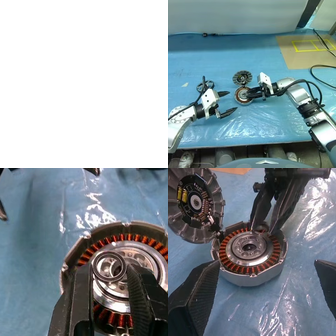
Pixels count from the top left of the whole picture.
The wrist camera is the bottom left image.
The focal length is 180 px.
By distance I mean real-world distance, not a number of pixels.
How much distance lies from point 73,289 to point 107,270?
1.96 inches

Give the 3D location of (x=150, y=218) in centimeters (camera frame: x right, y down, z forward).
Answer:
(7.5, -3.7, 19.3)

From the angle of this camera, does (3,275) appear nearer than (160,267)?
No

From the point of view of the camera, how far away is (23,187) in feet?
0.935

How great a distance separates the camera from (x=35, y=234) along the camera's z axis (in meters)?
0.209

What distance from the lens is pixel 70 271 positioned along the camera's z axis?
127mm

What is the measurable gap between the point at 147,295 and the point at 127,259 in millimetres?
62

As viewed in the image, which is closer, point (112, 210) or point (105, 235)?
point (105, 235)

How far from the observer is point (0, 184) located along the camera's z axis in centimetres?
30.9

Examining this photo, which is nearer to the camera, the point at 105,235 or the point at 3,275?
the point at 105,235

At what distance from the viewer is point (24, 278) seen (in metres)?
0.173

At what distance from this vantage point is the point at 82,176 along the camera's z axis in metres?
0.273

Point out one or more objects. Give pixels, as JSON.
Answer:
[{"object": "small dark ring", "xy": [109, 266]}]

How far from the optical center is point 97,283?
0.113 m

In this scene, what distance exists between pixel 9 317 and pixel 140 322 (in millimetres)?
122

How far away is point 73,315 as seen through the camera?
0.060m

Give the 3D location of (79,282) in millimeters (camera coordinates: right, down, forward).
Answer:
(-2, 13, 76)

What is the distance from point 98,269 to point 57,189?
18.6cm
